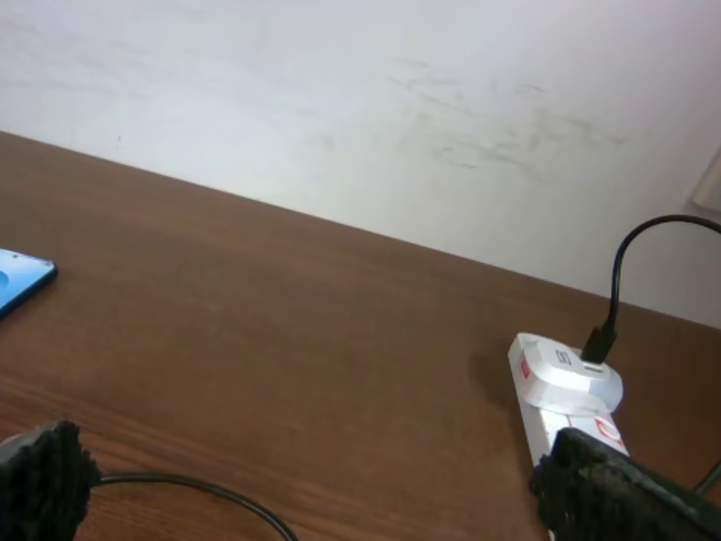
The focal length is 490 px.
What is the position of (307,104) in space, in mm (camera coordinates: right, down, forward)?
(-63, -194, 566)

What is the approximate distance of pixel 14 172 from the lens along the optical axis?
1.709 ft

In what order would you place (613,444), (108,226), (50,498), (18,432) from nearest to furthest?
(50,498) → (18,432) → (613,444) → (108,226)

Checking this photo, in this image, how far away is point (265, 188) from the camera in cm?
61.8

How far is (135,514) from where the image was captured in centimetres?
24.0

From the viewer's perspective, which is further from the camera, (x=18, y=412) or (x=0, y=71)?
(x=0, y=71)

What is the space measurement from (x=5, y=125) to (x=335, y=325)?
0.541 m

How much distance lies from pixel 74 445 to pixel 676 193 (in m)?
0.652

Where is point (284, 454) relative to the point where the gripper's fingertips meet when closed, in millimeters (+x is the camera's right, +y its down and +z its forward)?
(-39, 79, 204)

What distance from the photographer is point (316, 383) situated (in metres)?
0.361

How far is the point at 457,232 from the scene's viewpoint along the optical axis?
622 mm

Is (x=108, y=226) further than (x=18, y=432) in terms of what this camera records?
Yes

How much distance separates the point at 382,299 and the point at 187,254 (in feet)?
0.653

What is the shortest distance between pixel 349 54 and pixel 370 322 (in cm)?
30.0

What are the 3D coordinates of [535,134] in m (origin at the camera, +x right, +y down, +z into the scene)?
(0.194, -0.152, 0.562)

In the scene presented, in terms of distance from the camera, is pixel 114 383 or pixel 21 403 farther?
pixel 114 383

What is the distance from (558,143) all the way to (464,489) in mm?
406

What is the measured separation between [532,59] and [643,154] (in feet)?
0.540

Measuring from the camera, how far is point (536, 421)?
0.365 meters

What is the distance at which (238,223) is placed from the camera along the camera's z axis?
21.95 inches

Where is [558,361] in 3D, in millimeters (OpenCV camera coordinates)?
(142, 66, 365)

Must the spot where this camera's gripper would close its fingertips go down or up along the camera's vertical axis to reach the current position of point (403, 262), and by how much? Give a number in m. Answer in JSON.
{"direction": "up", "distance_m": 0.044}

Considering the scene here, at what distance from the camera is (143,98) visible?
577 mm

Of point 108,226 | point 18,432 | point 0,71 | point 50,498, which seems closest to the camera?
point 50,498

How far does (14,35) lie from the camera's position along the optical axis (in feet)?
1.822

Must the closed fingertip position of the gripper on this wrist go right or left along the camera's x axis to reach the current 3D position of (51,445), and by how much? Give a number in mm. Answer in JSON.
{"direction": "left", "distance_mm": 45}

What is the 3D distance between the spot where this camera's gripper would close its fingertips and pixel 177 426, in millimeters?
233
